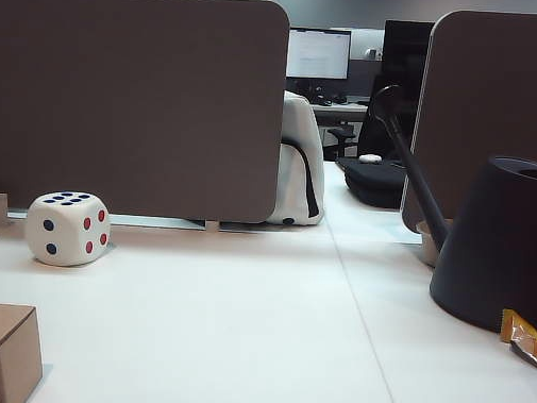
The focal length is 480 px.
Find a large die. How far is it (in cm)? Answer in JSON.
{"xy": [69, 228], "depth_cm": 61.1}
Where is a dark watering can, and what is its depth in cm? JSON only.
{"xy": [503, 245], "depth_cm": 51.6}
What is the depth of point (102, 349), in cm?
46.1
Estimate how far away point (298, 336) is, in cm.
50.1
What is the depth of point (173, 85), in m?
0.704
